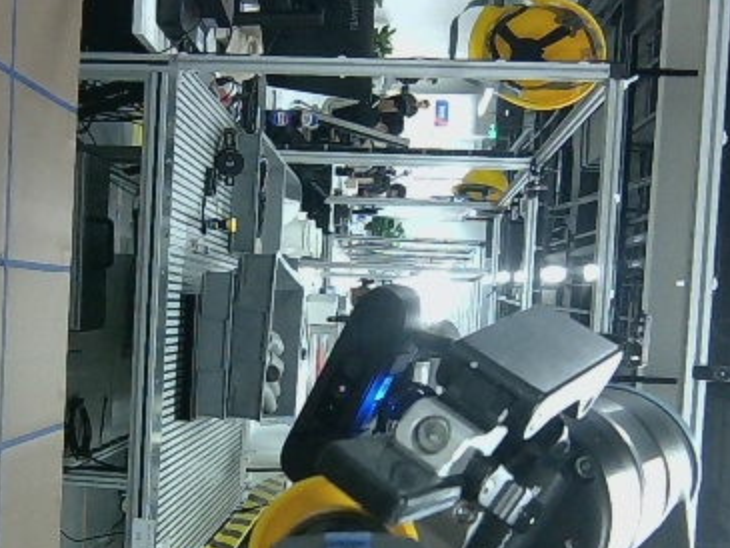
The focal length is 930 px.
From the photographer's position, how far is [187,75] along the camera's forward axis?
2116 millimetres

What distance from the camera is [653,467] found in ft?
1.169

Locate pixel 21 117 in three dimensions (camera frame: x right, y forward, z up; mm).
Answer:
(-445, 1187, 204)

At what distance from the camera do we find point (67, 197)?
135.4 centimetres

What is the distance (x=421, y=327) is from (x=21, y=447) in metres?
1.001

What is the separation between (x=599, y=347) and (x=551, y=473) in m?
0.049

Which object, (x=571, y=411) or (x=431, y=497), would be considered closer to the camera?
(x=431, y=497)

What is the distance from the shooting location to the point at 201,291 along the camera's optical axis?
2.282 m

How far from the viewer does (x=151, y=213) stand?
6.647ft

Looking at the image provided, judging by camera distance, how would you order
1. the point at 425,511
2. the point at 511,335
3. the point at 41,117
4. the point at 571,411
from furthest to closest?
the point at 41,117
the point at 571,411
the point at 511,335
the point at 425,511

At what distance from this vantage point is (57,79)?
130.3 cm

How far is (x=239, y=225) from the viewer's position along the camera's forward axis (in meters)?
2.734

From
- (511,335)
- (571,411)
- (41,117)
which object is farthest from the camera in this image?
(41,117)

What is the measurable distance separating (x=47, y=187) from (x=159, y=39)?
845 mm

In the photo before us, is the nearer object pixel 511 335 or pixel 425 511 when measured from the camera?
pixel 425 511

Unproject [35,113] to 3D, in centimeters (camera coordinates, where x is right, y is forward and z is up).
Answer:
(-44.2, 123.1, 21.6)

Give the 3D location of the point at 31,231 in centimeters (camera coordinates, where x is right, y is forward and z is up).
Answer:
(-45.0, 122.6, 5.9)

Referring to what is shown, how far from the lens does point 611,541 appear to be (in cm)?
28.9

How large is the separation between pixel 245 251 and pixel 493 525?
255.8 cm

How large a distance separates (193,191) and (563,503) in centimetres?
201.6

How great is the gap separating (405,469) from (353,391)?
0.146 m

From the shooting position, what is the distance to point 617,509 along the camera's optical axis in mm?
290
